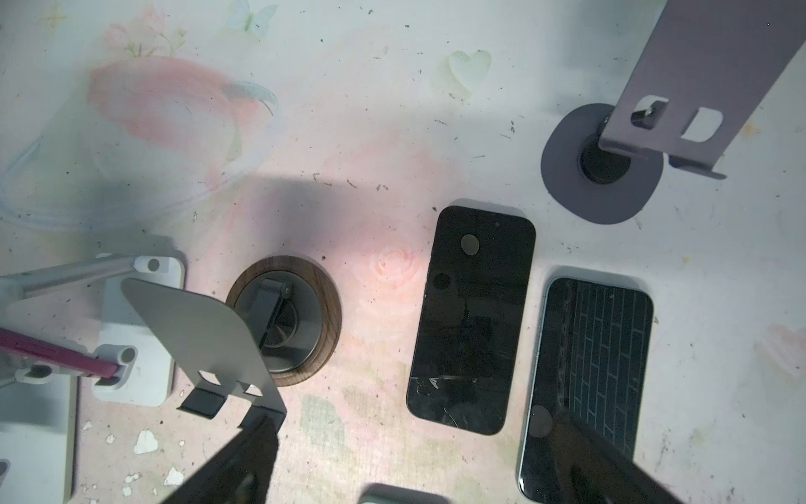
(1) Left of the end effector or right of it, where's the wood-rimmed disc located at (324, 301)?
Solution: left
(2) How far in the gripper's pointing direction does the wood-rimmed disc located at (324, 301) lie beyond the fingertips? Answer in centimeters. No need to be exact. Leave out the unit.
Solution: 12
